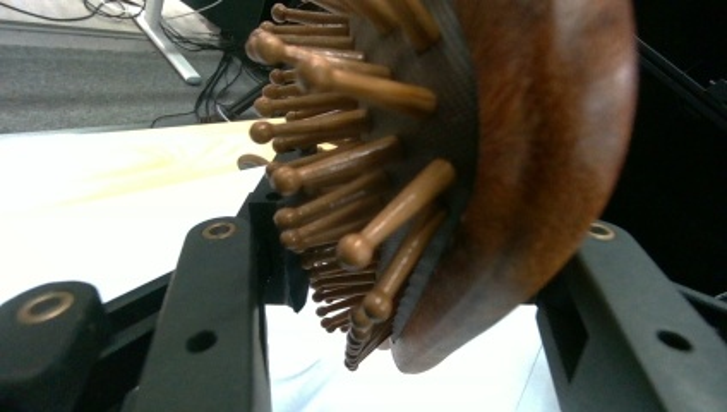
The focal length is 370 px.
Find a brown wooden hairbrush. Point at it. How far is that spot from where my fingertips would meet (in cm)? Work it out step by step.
Where the fingertips would meet: at (380, 190), depth ≈ 10.8 cm
Brown wooden hairbrush: at (468, 102), depth ≈ 6.0 cm
Ahead = object depth - fingertip depth = 6.0 - 10.8 = -4.8 cm
Right of the fingertips ≈ 1.2 cm
Down from the fingertips ≈ -1.2 cm
Total distance = √(ahead² + right² + down²) = √((-4.8)² + 1.2² + (-1.2)²) = 5.1 cm
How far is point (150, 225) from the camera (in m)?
0.322
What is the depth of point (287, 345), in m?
0.311
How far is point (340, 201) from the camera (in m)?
0.081
